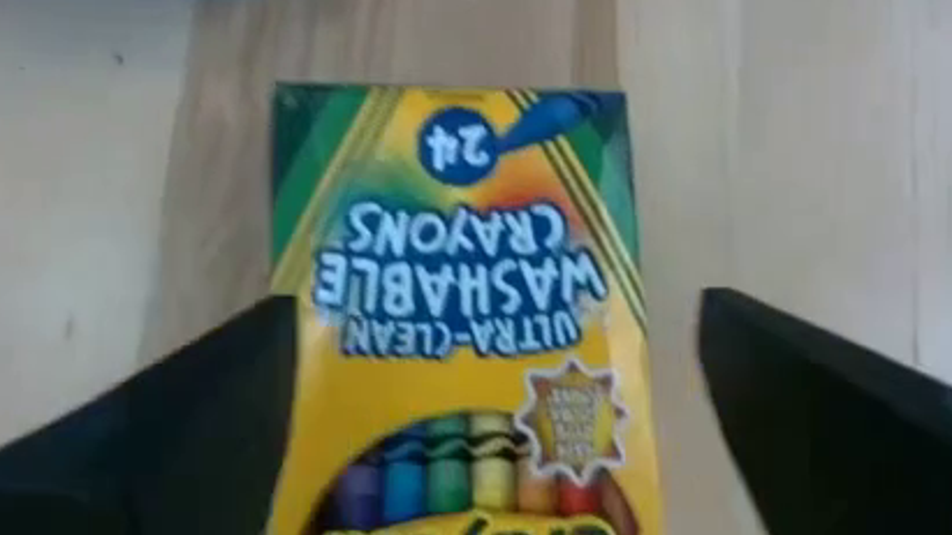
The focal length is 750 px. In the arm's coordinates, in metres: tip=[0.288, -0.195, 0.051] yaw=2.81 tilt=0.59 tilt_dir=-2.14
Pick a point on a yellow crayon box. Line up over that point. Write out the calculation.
Yellow crayon box: at (457, 339)
Spot straight below the gripper: (462, 333)
Error right in the picture ≈ -0.001 m
Error up in the picture ≈ -0.001 m
Picture right, in the arm's axes = (cos(yaw), sin(yaw)) = (cos(2.81), sin(2.81)) = (-0.946, 0.326)
Picture up, in the arm's axes = (-sin(yaw), cos(yaw)) = (-0.326, -0.946)
Move = error right · picture right + error up · picture up = -0.001 · (-0.946, 0.326) + (-0.001) · (-0.326, -0.946) = (0.001, 0.001) m
Goal = tip + move = (0.288, -0.195) + (0.001, 0.001) = (0.289, -0.194) m
Distance to move = √(0.001² + 0.001²) = 0.001 m
Lined up already (within 0.02 m)? 0.001 < 0.02, so yes
